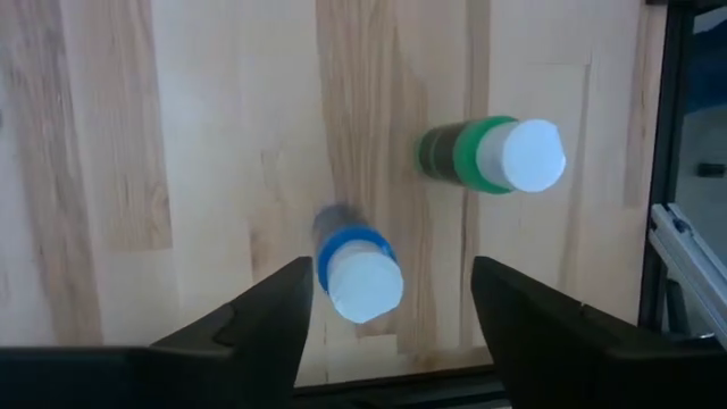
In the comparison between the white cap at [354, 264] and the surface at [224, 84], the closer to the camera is the white cap at [354, 264].
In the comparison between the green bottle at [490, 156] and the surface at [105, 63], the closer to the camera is the green bottle at [490, 156].
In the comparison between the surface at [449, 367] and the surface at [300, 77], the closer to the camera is the surface at [300, 77].
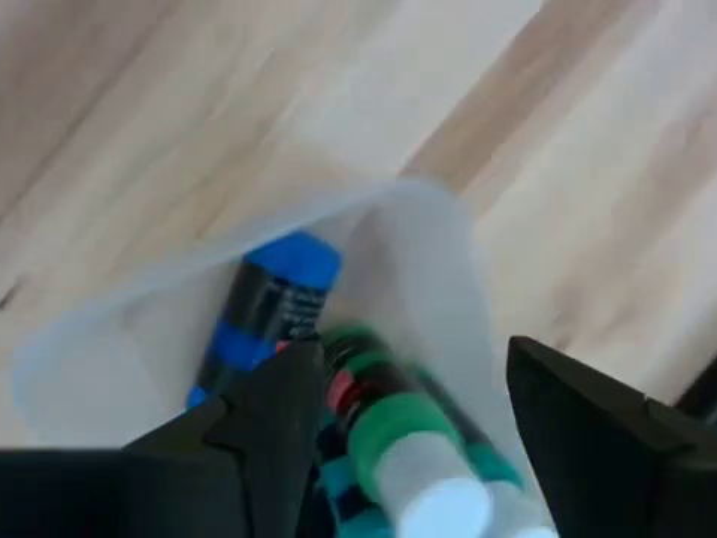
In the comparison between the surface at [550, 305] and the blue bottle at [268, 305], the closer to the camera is the blue bottle at [268, 305].
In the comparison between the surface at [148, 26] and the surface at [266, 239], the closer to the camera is the surface at [148, 26].
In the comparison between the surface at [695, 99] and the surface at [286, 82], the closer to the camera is the surface at [286, 82].
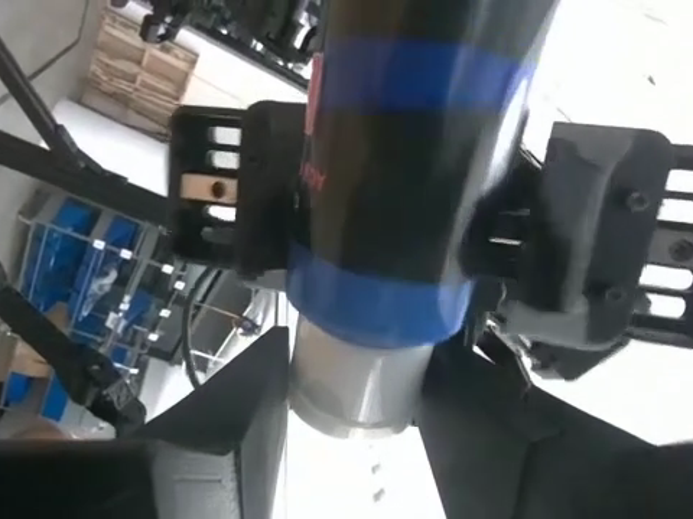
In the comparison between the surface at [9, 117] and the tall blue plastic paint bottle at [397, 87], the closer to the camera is the tall blue plastic paint bottle at [397, 87].
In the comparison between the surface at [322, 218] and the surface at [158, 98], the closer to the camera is the surface at [322, 218].
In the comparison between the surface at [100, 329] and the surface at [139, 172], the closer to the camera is the surface at [139, 172].
